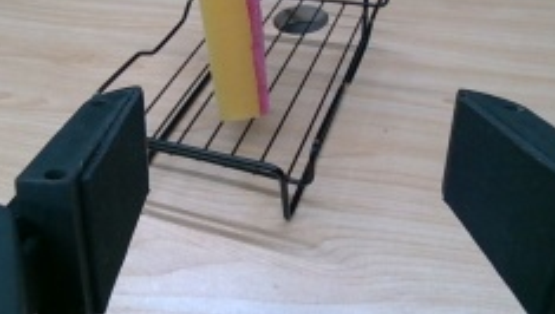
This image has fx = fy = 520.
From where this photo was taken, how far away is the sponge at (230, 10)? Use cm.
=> 25.9 centimeters
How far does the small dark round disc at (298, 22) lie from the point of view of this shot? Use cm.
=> 45.1 centimeters
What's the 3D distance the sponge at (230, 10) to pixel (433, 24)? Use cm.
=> 23.5 centimeters
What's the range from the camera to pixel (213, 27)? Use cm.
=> 26.6 centimeters
